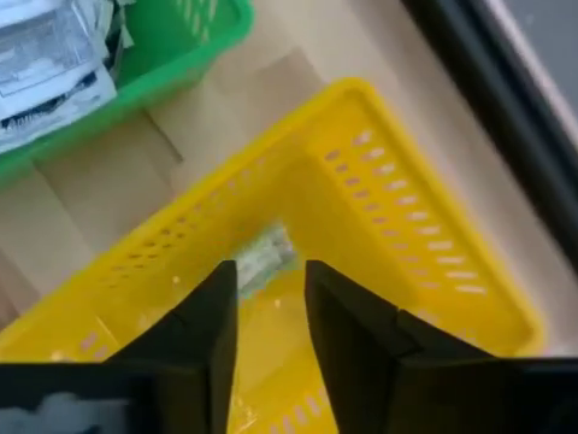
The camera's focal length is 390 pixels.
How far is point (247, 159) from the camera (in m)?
0.125
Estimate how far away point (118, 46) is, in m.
0.154
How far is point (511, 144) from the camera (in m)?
0.181
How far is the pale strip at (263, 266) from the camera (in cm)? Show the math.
Actual size ~ 1.8 cm
Endpoints: (249, 246), (272, 278)
Apparent size = sqrt((272 - 249)**2 + (278 - 246)**2) = 39 px
Distance from the camera = focal length * actual size / apparent size = 390 * 1.8 / 39 = 18.0 cm
